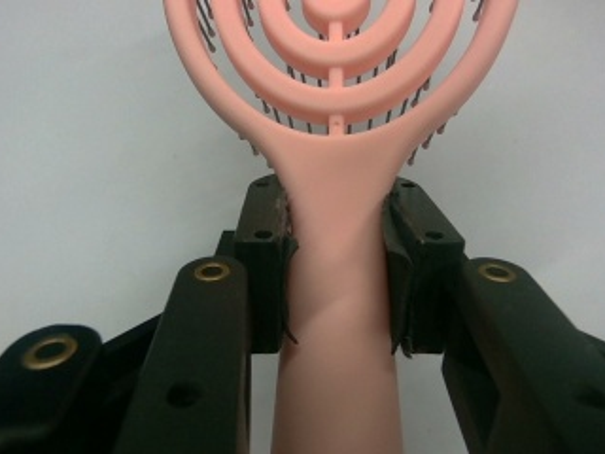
Which is closer: the spot at pixel (148, 311), the spot at pixel (293, 271)?
1: the spot at pixel (148, 311)
2: the spot at pixel (293, 271)
Answer:
2
How long would a straight line from the spot at pixel (17, 250) to the spot at pixel (354, 381) be?
1: 29.5 cm
2: 14.8 cm
3: 7.4 cm
Answer:
2
How much distance separates the camera from the spot at pixel (17, 250)?
1: 22.6 cm
2: 16.0 cm
Answer:
2
closest to cam between the spot at pixel (225, 176) and the spot at pixel (354, 381)?
1: the spot at pixel (354, 381)
2: the spot at pixel (225, 176)
Answer:
1
How much distance separates the camera from the spot at pixel (348, 343)?
1: 13.9 cm
2: 8.3 cm
Answer:
2
